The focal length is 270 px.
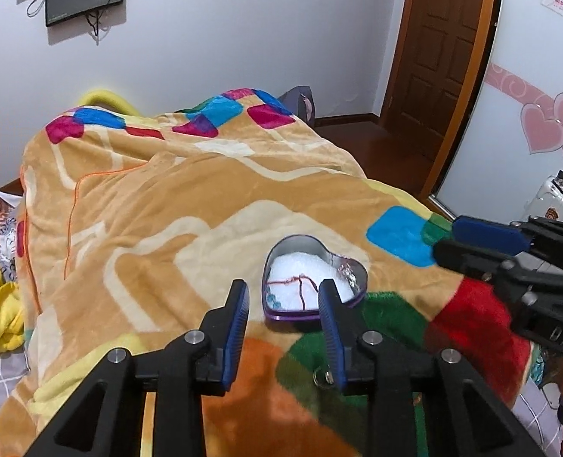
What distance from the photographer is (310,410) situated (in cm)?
16.8

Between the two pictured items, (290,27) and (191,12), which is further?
(290,27)

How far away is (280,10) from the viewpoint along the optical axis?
114.4 cm

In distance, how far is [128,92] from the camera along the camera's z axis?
3.505ft

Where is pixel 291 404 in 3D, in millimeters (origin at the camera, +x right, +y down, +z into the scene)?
(7, 132, 167)

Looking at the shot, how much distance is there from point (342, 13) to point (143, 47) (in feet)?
4.18

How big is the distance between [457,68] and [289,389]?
1985 millimetres

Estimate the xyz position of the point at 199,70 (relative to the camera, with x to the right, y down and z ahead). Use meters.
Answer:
(-0.450, -0.850, 1.202)

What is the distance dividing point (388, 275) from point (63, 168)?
0.61 metres

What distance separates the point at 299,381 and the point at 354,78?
210.3 cm

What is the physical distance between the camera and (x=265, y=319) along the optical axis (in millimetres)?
235

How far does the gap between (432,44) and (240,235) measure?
199.4cm

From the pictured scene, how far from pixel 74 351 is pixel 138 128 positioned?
549mm

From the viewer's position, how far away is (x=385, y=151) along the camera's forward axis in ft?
5.88

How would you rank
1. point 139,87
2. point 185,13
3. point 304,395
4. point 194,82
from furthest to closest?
point 194,82 → point 139,87 → point 185,13 → point 304,395

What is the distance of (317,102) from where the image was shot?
177.0cm

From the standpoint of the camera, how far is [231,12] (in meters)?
1.04

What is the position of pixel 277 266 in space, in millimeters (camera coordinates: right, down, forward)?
(-4, 38, 266)

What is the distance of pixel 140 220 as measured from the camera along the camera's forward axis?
0.30 meters

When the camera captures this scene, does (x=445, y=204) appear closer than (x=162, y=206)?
No

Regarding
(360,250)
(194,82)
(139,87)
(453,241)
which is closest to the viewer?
(453,241)

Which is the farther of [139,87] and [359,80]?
[359,80]

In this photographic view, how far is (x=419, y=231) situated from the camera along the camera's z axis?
327 millimetres
